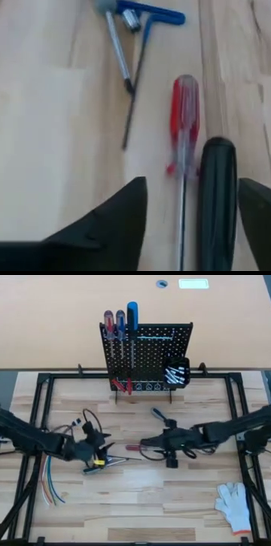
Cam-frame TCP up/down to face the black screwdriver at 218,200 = Down
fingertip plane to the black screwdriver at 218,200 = 0.060 meters
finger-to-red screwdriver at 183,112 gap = 0.113 meters
